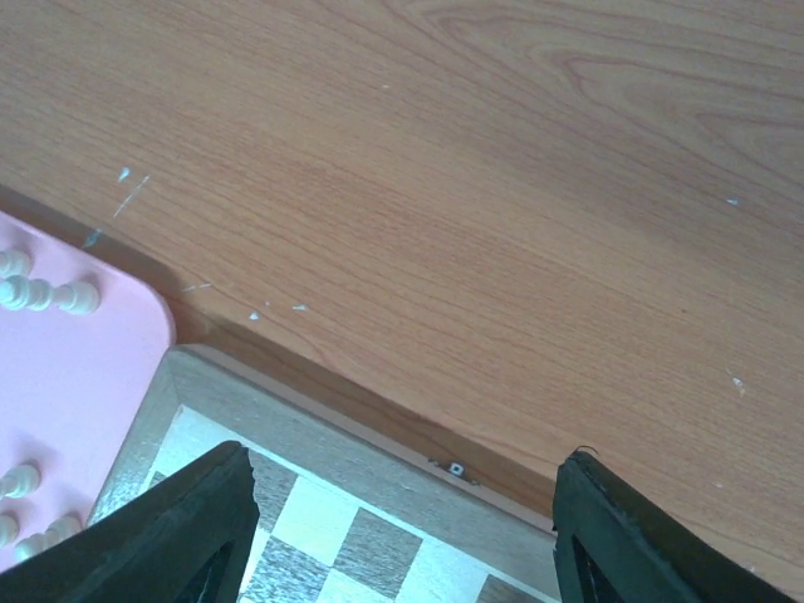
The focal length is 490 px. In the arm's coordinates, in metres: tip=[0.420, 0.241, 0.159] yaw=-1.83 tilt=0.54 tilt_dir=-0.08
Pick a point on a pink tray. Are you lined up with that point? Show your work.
Pink tray: at (77, 373)
Going straight down, the gripper lands at: (440, 394)
Offset right in the image ≈ -0.190 m
Offset up in the image ≈ 0.007 m
Image right, in the arm's axes = (cos(yaw), sin(yaw)) = (cos(-1.83), sin(-1.83)) = (-0.256, -0.967)
Image up, in the arm's axes = (-sin(yaw), cos(yaw)) = (0.967, -0.256)
Move = offset right × image right + offset up × image up = -0.190 × (-0.256, -0.967) + 0.007 × (0.967, -0.256) = (0.055, 0.182) m
Goal = tip + move = (0.420, 0.241) + (0.055, 0.182) = (0.475, 0.423) m
Length of the move = √(0.055² + 0.182²) = 0.190 m
Lined up (within 0.02 m)? 0.190 ≥ 0.02, so no
